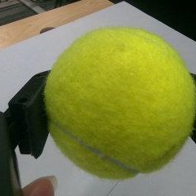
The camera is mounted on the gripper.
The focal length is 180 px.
The Euclidean distance from the surface at x=74, y=173 to the surface at x=118, y=99 measures 7.0 inches.
The tennis ball @ x=119, y=101 sits 2.5 inches from the camera.
In this photo, of the surface at x=19, y=130 and the surface at x=13, y=10, the one closer to the camera is the surface at x=19, y=130.
